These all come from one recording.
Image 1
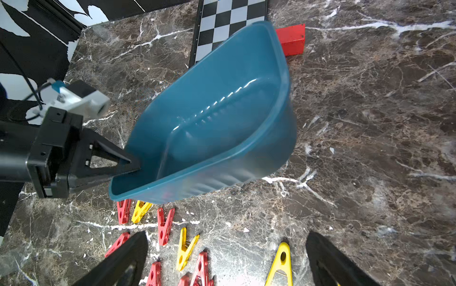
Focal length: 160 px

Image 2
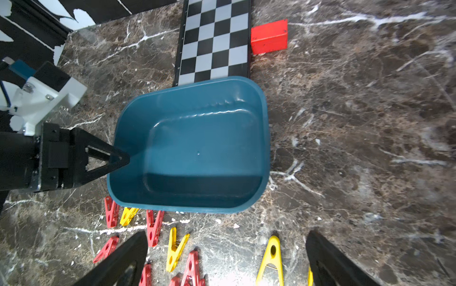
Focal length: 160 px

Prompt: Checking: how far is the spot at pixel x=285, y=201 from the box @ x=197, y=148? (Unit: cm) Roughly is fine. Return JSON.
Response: {"answer_cm": 16}

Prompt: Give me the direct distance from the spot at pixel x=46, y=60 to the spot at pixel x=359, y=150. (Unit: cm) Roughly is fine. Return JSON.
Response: {"answer_cm": 90}

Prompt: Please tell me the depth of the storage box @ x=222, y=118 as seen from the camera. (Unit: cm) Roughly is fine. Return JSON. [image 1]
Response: {"answer_cm": 24}

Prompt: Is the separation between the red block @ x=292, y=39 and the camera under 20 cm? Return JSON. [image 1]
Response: {"answer": false}

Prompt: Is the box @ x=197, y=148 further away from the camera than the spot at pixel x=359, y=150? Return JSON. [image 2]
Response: {"answer": true}

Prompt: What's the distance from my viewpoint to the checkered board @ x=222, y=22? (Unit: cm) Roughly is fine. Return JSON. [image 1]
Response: {"answer_cm": 31}

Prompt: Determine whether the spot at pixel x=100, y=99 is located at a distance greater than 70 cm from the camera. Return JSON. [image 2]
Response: {"answer": false}

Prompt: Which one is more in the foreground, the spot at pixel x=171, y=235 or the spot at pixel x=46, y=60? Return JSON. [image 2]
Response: {"answer": "spot at pixel x=171, y=235"}

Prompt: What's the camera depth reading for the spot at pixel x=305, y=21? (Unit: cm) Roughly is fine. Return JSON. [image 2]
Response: {"answer_cm": 28}

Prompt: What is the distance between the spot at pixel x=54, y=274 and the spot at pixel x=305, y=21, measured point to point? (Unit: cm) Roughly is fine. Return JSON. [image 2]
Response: {"answer_cm": 66}

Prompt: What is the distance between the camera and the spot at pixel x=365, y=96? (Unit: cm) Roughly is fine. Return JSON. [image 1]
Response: {"answer_cm": 23}

